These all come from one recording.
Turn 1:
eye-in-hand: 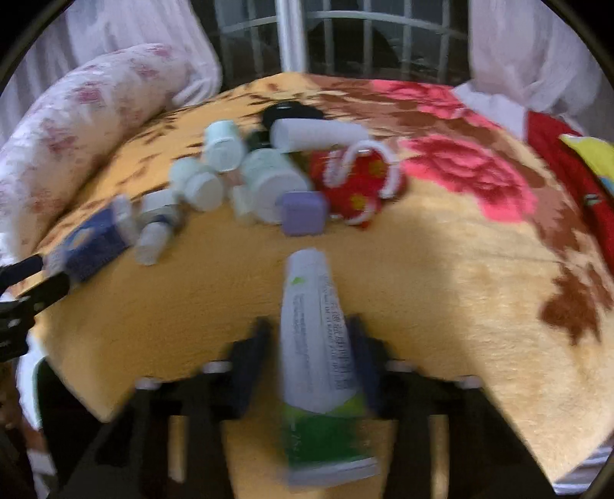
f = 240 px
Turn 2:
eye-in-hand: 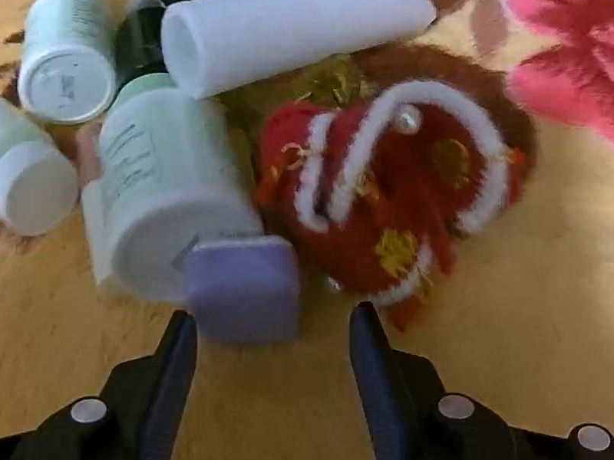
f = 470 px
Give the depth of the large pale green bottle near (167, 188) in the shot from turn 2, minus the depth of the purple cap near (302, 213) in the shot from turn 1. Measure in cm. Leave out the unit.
-4.2
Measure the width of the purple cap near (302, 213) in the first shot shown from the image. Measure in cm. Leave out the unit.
3.4
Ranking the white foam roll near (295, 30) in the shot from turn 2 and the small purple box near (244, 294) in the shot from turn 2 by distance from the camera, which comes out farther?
white foam roll
